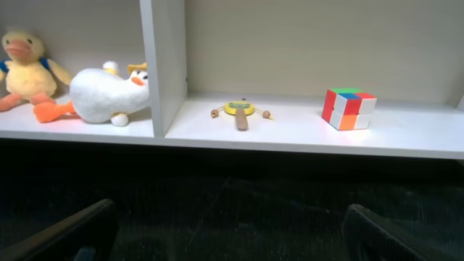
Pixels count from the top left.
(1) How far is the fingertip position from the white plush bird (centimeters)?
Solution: around 27.8 cm
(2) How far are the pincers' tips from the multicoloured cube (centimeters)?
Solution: around 29.8 cm
